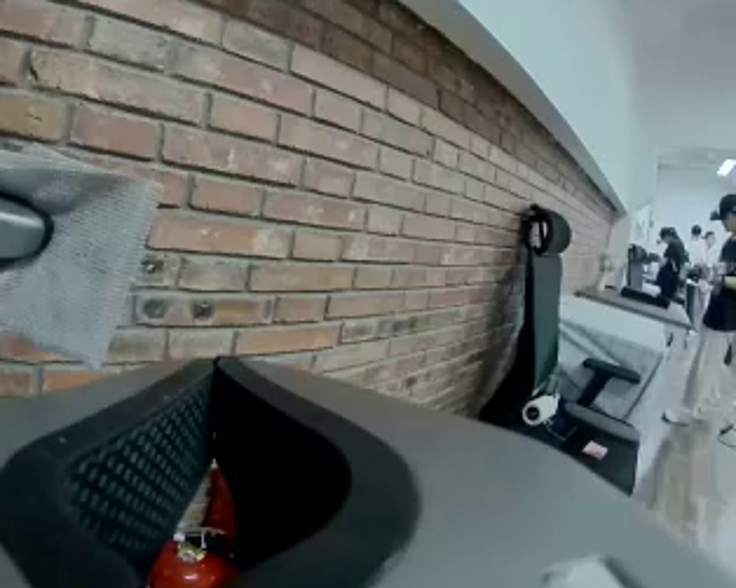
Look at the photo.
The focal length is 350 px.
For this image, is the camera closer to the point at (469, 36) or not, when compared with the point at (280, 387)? nope
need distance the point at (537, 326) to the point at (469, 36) 915 millimeters
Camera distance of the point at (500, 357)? 1628 millimeters
